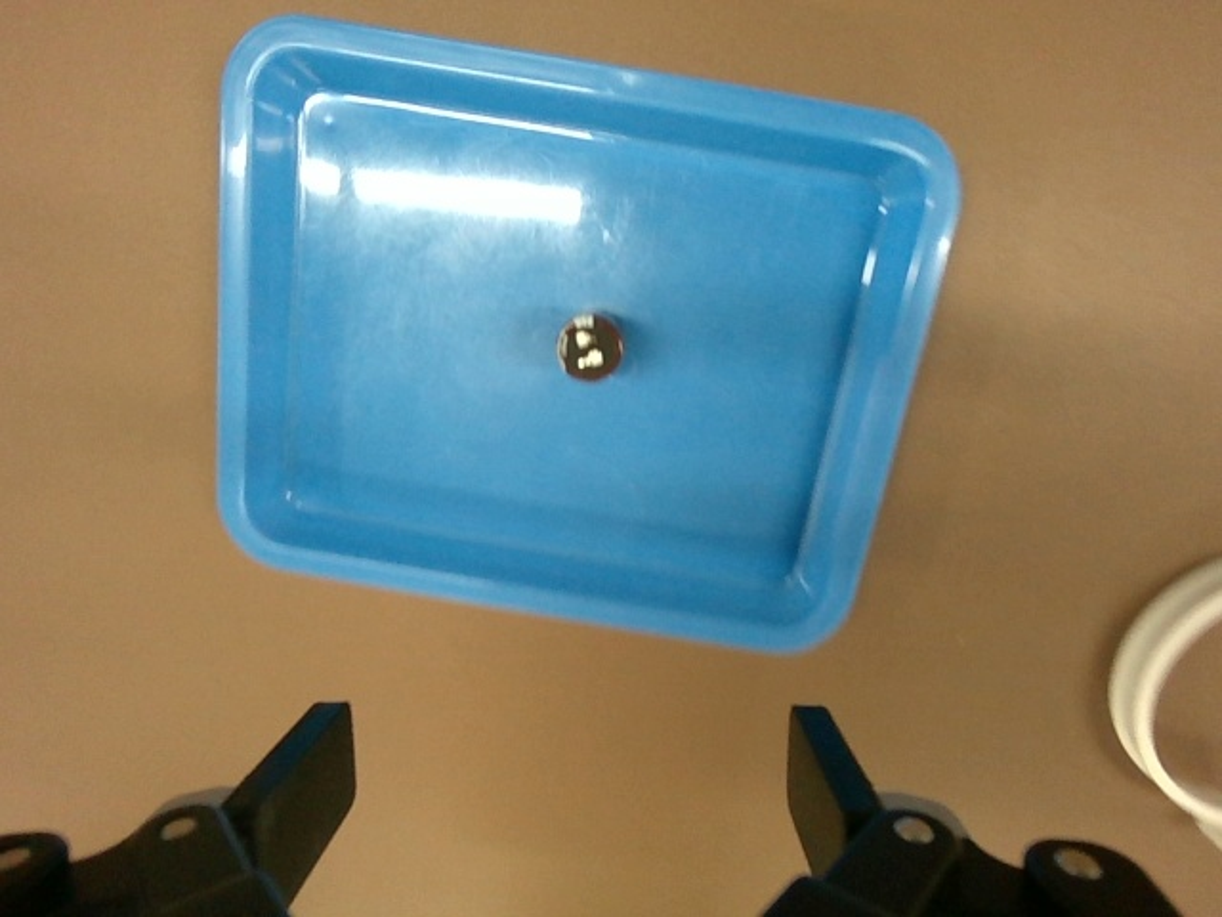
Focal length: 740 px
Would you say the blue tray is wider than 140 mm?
yes
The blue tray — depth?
about 392 mm
